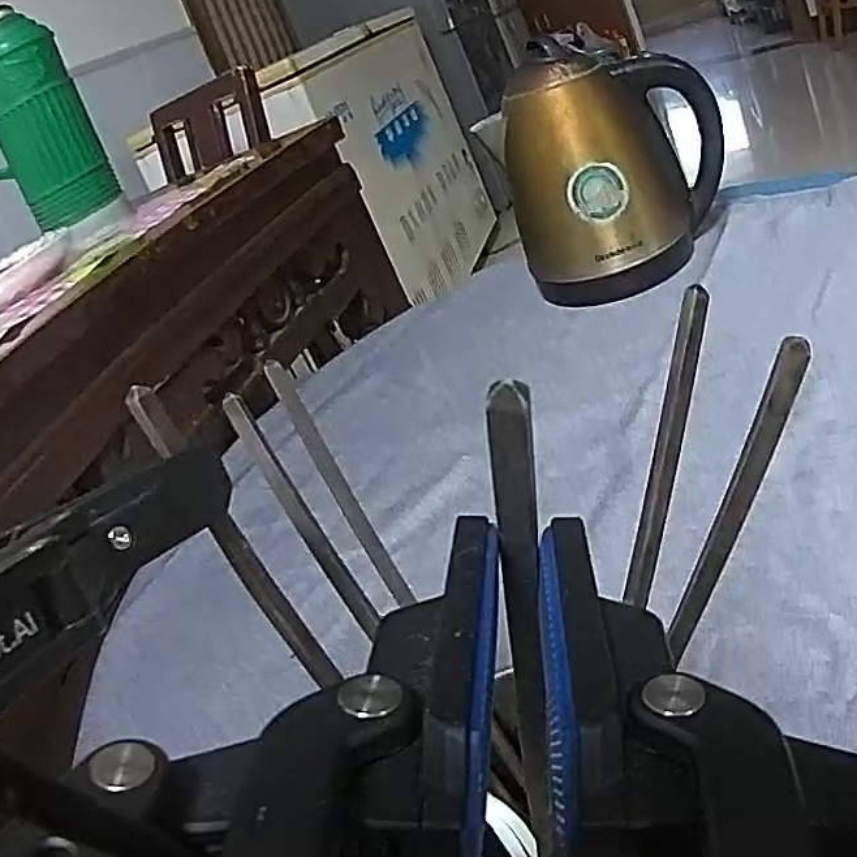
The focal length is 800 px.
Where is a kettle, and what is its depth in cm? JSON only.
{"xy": [606, 207], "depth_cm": 66.5}
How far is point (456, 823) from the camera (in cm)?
6.8
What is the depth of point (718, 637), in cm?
34.3
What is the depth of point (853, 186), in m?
0.722
